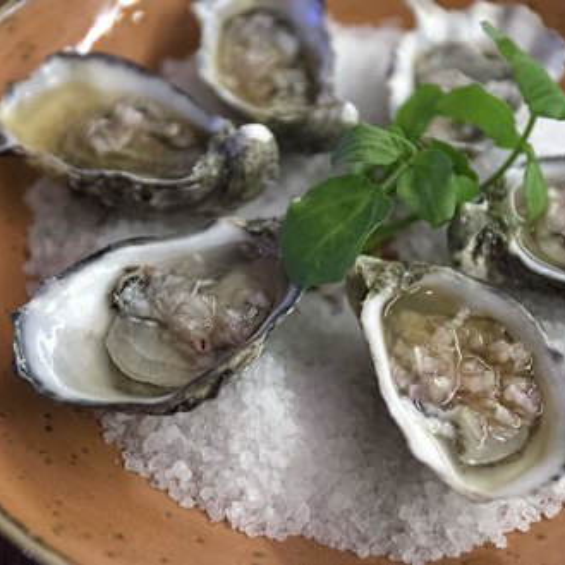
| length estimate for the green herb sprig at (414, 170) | 76 millimeters |
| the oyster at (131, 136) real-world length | 77 millimeters |
